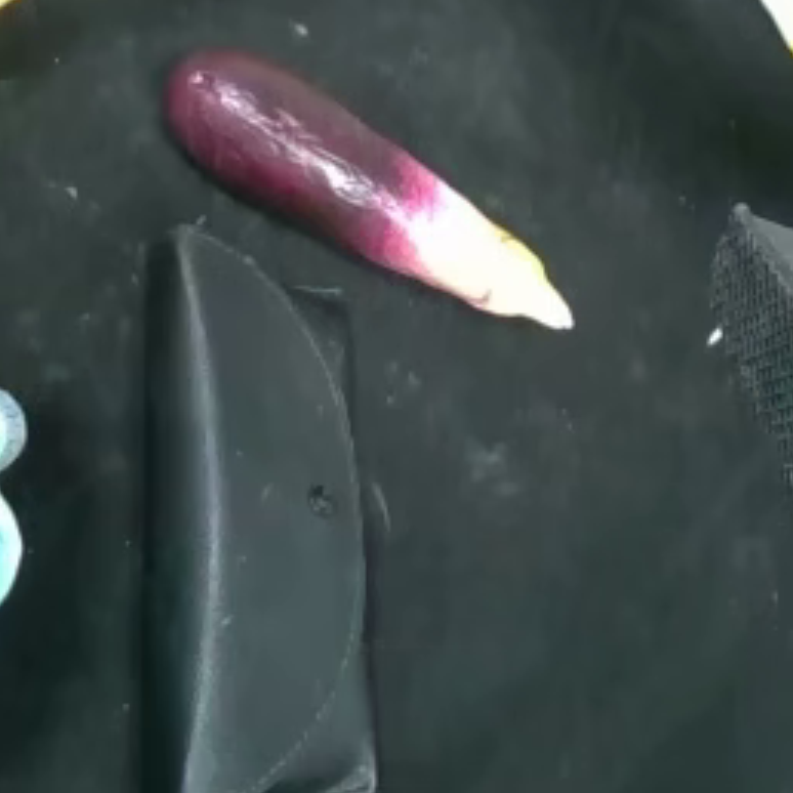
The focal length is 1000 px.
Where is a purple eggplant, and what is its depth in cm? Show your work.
Location: (268, 133)
Edges: (169, 81), (562, 299)
Apparent size = sqrt((562 - 169)^2 + (299 - 81)^2) = 449 px
Physical size ≈ 16.5 cm
Depth = focal length * physical size / apparent size = 1000 * 16.5 / 449 = 36.7 cm
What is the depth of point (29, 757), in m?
0.27
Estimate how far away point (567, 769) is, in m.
0.31
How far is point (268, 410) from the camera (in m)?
0.30
